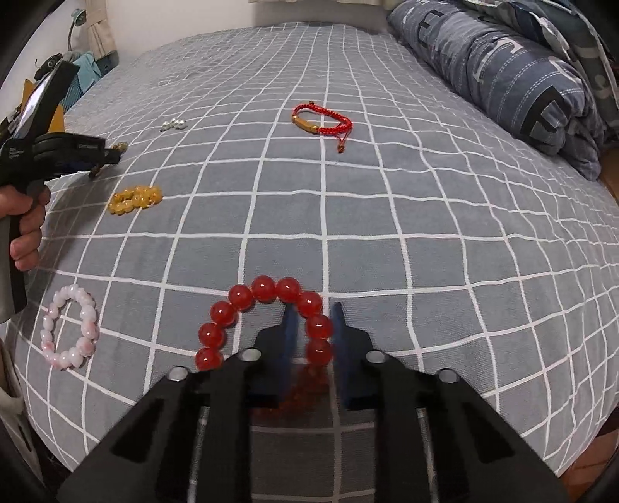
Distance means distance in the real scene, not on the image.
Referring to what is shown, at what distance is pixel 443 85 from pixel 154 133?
0.641m

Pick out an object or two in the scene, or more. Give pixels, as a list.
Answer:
- red cord bracelet (323, 124)
- folded blue quilt (503, 74)
- red bead bracelet (267, 321)
- pink-white bead bracelet (72, 327)
- yellow bead bracelet (135, 199)

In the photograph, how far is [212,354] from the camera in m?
0.100

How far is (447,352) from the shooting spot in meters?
0.108

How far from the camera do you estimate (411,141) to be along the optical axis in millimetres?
211

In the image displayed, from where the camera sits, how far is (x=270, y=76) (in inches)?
14.10

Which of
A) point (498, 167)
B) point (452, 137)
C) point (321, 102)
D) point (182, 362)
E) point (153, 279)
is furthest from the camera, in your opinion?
point (321, 102)

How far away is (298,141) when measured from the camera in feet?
0.657

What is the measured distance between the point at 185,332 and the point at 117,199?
0.476 ft

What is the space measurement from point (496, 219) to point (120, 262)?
11.66 inches

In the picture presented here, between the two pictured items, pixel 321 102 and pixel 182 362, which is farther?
pixel 321 102

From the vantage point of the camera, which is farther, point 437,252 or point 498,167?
point 498,167

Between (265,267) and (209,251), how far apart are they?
3.8 centimetres

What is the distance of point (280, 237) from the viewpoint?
0.144m

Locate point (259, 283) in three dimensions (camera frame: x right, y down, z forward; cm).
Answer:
(-2.9, 1.6, 12.0)

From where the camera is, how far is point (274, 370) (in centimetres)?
7.2

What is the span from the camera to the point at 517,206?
169mm

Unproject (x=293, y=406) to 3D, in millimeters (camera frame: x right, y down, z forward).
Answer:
(-10, 70, 92)
